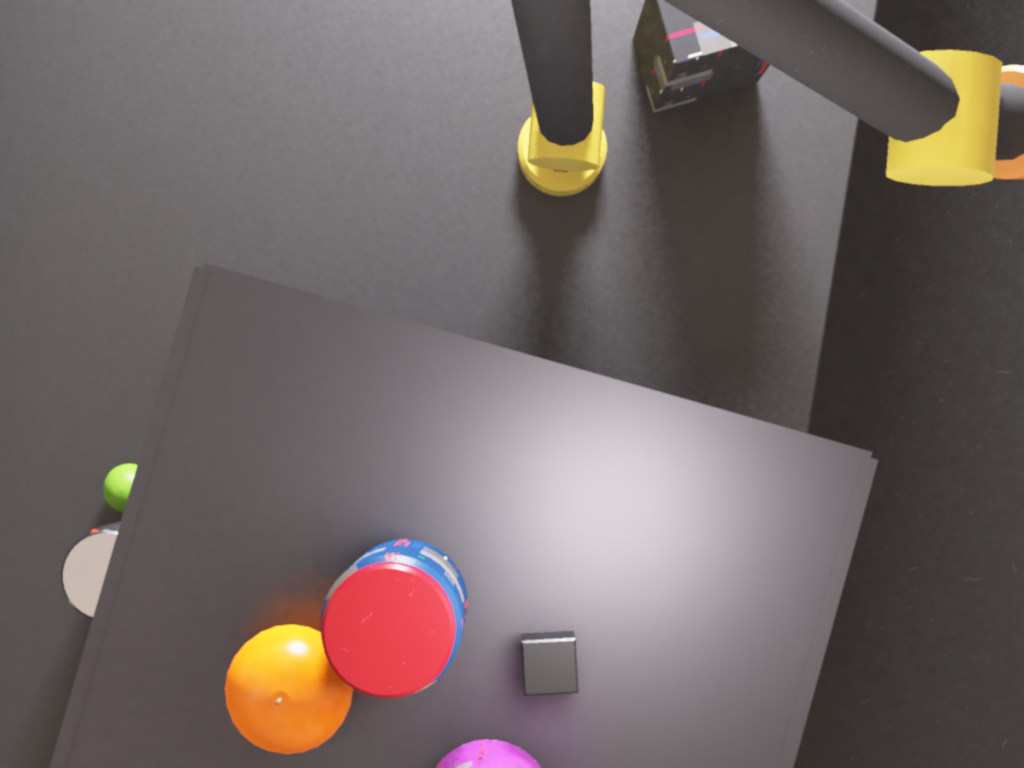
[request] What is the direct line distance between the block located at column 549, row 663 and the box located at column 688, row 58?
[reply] approximately 52.7 cm
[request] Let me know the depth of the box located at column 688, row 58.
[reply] approximately 111.2 cm
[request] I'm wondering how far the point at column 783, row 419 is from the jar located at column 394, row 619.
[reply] approximately 65.0 cm
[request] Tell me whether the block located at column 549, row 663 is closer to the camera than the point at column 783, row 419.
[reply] yes
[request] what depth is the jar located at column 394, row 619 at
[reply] approximately 70.9 cm
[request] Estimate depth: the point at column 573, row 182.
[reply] approximately 124.9 cm
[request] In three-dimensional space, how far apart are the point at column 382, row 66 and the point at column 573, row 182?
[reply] approximately 20.6 cm
